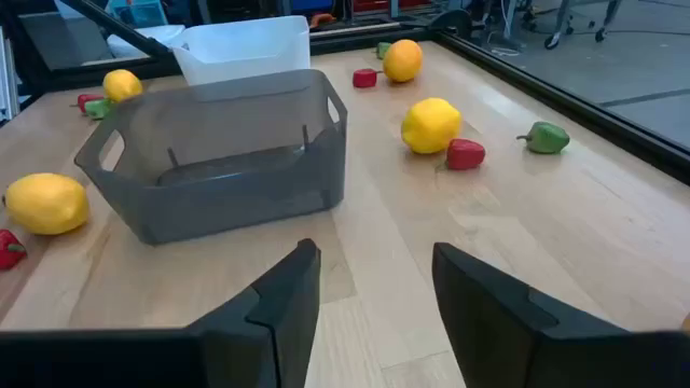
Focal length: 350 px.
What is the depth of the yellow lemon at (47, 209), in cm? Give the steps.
Actual size ≈ 4.9 cm
Edge pixels: (47, 174), (47, 234)
Size in pixels = 234 - 174 = 60 px
Distance from the camera = focal length × actual size / size in pixels = 350 × 4.9 / 60 = 28.6 cm
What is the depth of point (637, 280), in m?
0.224
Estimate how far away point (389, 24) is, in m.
0.735
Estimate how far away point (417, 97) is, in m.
0.483
